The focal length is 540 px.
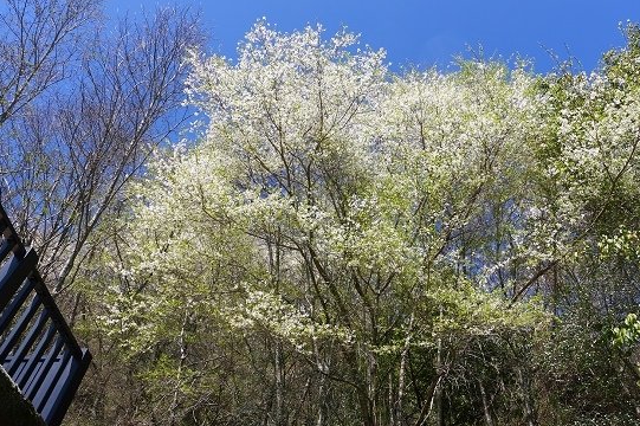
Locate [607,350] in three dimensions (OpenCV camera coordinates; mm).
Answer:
(4263, 2043, 7881)

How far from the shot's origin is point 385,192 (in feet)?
25.1

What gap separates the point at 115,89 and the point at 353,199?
14.3 ft

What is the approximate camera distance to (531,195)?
354 inches

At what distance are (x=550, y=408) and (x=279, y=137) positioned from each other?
639 centimetres

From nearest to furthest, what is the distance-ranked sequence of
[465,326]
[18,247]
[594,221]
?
[18,247] → [465,326] → [594,221]

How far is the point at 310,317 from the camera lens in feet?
25.5

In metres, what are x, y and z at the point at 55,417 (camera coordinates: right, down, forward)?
(-1.96, 1.51, 4.04)

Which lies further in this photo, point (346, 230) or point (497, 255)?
point (497, 255)

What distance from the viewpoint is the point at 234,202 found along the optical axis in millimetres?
7516

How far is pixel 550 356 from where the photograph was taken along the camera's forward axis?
8.33m

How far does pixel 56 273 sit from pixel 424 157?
6.91m

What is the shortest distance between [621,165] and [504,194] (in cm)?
185

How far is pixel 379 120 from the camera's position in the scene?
28.5 ft

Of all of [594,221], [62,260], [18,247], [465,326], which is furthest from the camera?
[62,260]

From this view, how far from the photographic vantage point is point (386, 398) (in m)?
8.93

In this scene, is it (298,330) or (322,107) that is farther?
(322,107)

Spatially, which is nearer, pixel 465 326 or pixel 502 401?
pixel 465 326

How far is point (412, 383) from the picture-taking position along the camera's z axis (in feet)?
30.3

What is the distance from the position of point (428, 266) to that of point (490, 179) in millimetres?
1890

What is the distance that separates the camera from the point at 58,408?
409cm

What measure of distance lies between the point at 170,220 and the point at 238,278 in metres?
1.38

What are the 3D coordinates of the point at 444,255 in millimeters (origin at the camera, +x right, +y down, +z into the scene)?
(1820, 615, 7833)
